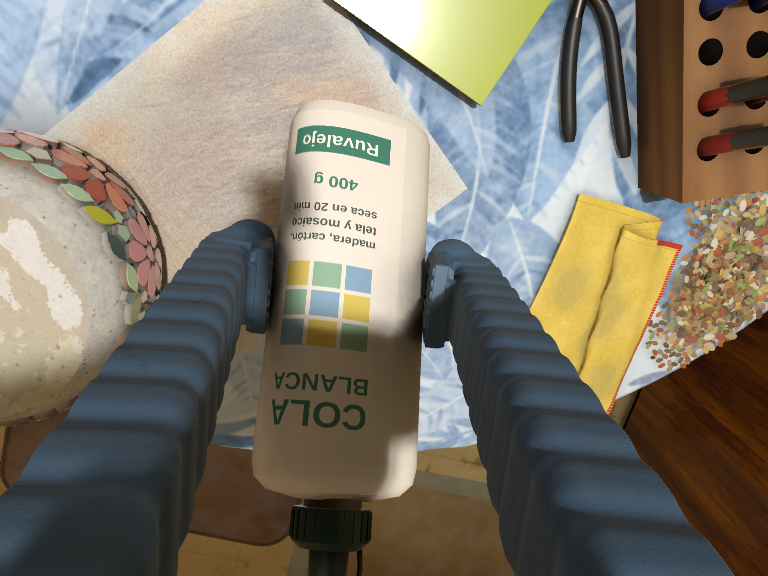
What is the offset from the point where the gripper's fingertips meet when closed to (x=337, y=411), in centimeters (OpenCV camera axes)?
(-0.2, 5.3, -4.5)

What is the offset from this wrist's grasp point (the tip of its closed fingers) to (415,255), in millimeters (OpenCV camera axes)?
(31, -12, -7)

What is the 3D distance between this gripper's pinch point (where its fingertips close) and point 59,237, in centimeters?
19.3

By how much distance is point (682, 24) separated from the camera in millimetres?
416

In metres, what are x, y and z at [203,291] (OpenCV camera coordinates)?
(-0.056, 0.001, 0.197)

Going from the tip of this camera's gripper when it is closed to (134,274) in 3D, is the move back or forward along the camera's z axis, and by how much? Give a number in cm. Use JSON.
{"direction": "forward", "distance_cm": 11.6}

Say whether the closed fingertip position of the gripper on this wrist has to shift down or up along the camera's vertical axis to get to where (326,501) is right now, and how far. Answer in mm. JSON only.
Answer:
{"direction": "down", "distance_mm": 90}

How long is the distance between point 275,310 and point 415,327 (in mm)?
63

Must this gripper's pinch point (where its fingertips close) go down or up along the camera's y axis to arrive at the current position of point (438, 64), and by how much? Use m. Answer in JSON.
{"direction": "up", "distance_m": 0.157}

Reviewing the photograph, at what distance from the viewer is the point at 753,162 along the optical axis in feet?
1.47

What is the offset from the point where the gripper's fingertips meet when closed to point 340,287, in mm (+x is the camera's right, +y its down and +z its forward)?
(-2, 3, -30)

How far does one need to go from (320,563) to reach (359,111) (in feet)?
0.66

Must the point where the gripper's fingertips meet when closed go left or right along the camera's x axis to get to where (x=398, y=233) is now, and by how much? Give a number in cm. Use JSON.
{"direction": "right", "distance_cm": 2.3}

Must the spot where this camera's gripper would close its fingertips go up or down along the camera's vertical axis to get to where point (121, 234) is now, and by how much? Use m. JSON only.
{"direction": "up", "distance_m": 0.032}

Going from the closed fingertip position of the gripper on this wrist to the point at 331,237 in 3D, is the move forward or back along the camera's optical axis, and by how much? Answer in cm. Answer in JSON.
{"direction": "back", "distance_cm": 2.5}

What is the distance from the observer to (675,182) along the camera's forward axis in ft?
1.50

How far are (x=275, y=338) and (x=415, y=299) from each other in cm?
6.7

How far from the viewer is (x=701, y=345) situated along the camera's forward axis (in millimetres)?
566

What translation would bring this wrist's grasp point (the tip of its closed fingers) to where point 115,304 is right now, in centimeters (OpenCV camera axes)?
(-15.7, 1.4, 10.6)

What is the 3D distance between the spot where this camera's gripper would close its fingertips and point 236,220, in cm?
22.7
